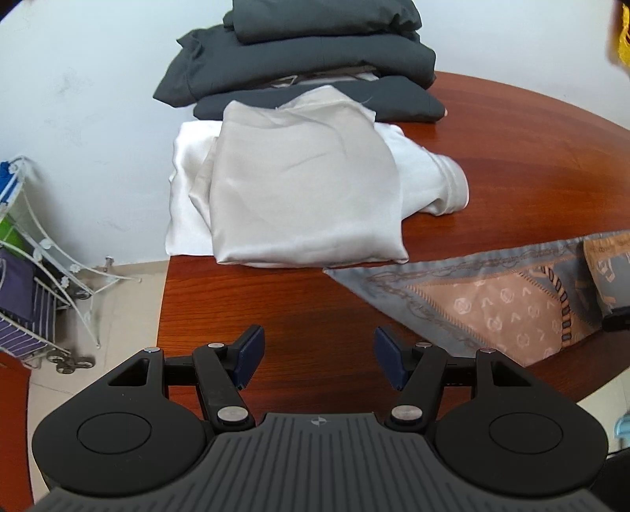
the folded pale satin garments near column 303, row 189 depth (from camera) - 25.0 centimeters
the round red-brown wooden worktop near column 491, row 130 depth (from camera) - 43.2 centimeters
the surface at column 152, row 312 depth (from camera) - 108.8 centimeters
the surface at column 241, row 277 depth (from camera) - 27.7 centimeters
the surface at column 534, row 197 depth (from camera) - 34.2 centimeters
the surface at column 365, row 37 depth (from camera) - 35.4 centimeters
